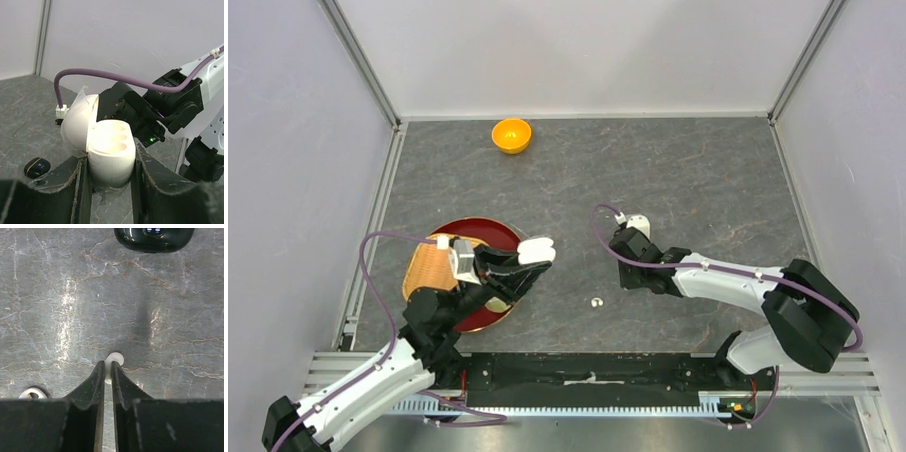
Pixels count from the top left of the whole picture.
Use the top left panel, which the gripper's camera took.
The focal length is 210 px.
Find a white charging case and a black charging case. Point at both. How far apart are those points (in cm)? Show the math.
White charging case: at (113, 149), depth ~ 10.3 cm
Black charging case: at (38, 167), depth ~ 44.0 cm
Offset in the image plane ~ 18.5 cm
Depth offset = 44.0 - 10.3 = 33.7 cm
Straight-line distance = sqrt(offset in the image plane**2 + depth offset**2) = sqrt(18.5**2 + 33.7**2) = 38.4 cm
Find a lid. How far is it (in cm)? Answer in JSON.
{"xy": [76, 128], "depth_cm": 11.3}
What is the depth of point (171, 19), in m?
0.714
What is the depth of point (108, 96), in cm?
29.1
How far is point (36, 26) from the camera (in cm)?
87.7
